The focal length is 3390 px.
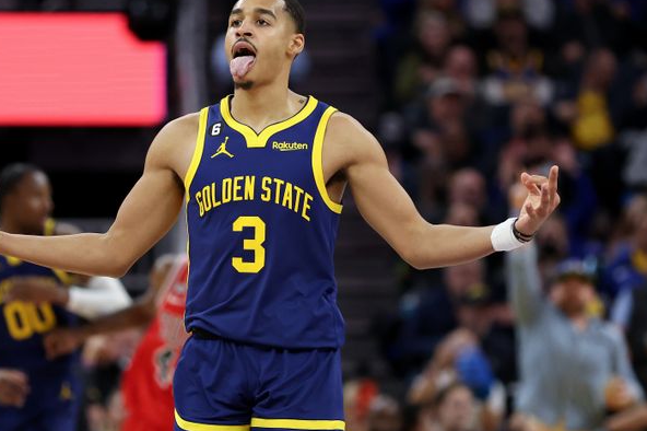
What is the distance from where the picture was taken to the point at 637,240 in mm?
26907

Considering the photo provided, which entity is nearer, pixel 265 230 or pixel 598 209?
pixel 265 230

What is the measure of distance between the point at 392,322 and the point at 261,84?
16544 mm

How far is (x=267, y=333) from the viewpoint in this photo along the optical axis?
34.7ft

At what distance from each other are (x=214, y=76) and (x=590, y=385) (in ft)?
38.5

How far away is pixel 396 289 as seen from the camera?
1178 inches

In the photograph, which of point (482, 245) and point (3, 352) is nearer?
point (482, 245)

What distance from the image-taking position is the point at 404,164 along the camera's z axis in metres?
30.2

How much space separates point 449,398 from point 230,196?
12.6 m

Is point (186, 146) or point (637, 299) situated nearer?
point (186, 146)

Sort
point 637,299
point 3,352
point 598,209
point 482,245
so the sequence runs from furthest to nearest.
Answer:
point 598,209, point 637,299, point 3,352, point 482,245

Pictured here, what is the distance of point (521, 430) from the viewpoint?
22.5m

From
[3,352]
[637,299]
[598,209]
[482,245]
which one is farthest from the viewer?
[598,209]

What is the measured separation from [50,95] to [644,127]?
5817 mm

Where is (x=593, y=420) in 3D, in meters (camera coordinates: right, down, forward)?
(1.66, 1.26, 20.78)

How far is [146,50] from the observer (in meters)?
29.3

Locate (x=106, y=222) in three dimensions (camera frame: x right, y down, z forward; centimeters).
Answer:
(-189, 6, 2951)

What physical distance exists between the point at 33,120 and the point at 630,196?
207 inches

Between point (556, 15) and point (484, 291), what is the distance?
768cm

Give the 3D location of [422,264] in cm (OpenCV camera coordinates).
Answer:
(32, 16, 1090)

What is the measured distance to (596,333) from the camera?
21.3 meters

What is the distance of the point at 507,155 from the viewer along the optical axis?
1139 inches

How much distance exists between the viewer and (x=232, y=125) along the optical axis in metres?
11.0
